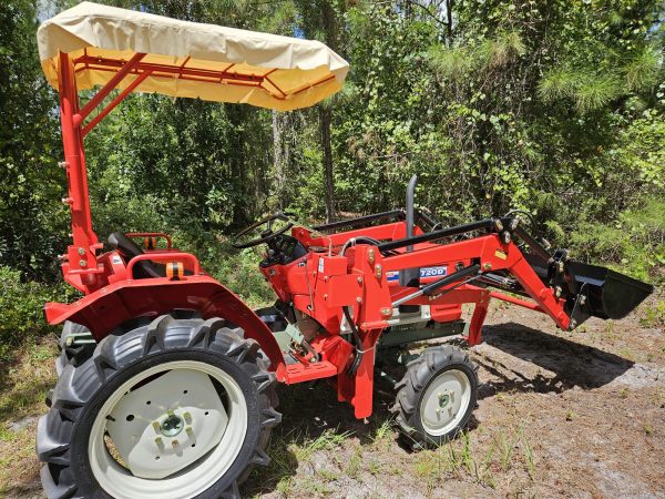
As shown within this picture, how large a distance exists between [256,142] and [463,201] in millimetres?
4453

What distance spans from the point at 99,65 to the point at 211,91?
76 cm

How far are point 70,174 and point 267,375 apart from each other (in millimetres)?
1363

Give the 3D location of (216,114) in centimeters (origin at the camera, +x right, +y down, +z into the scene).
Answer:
(-209, -244, 845)

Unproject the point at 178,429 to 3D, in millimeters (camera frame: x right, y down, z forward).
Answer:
(-763, 896, 2322)

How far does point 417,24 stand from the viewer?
6.94 metres

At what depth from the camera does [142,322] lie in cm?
227

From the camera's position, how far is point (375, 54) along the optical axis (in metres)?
7.21

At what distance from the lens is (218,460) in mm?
2363

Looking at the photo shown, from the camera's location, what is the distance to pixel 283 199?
10383mm

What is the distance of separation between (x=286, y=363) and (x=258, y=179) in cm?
738

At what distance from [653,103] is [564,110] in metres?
2.59

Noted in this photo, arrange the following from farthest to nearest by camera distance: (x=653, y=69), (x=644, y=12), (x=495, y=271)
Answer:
(x=644, y=12)
(x=653, y=69)
(x=495, y=271)

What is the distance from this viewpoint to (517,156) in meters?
6.66

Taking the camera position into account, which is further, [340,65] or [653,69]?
[653,69]

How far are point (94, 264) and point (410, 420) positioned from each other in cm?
200

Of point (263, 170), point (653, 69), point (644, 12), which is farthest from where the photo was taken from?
point (263, 170)

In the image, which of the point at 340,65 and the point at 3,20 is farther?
the point at 3,20

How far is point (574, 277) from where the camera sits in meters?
3.68

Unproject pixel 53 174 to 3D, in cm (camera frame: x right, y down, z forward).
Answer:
(-288, -77, 482)

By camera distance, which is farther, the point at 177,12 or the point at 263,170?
the point at 263,170

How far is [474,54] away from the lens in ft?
20.6

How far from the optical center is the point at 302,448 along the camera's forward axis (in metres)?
2.89
